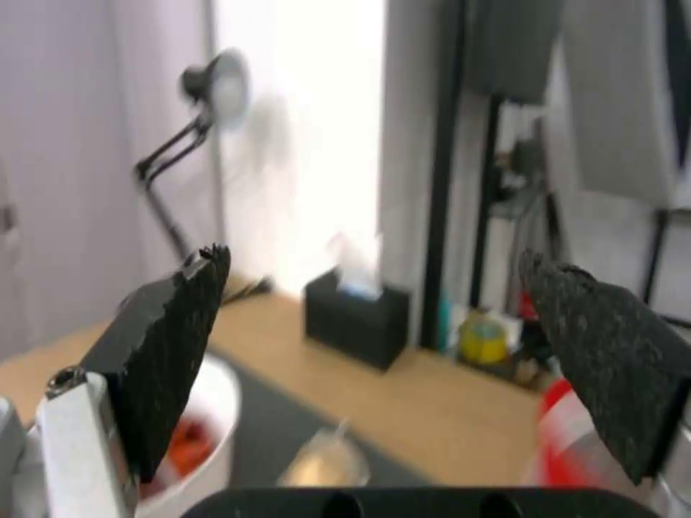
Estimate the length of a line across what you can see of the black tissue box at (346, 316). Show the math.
Actual size ≈ 21.5 cm
Edges: (304, 304), (406, 334)
Size in the image = sqrt((406 - 304)^2 + (334 - 304)^2) = 106 px
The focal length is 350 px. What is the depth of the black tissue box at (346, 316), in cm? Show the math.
Distance from the camera = focal length * actual size / size in the image = 350 * 21.5 / 106 = 71.0 cm
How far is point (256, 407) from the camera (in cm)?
57.8
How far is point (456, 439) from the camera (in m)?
0.54
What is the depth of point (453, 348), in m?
0.99
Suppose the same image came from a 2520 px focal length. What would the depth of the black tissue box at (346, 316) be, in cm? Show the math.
Distance from the camera = focal length * actual size / size in the image = 2520 * 21.5 / 106 = 511.1 cm
